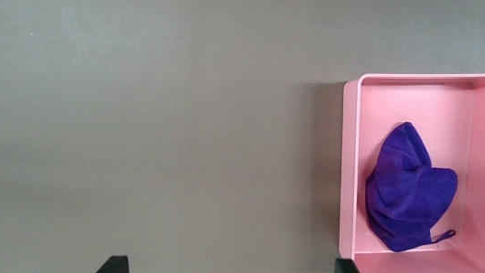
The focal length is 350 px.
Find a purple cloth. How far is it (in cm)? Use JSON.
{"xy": [410, 193], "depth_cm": 54.3}
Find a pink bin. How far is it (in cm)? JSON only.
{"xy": [466, 117], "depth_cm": 58.9}
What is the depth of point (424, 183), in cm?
57.9
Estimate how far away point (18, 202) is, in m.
0.576
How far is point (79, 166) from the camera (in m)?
0.571
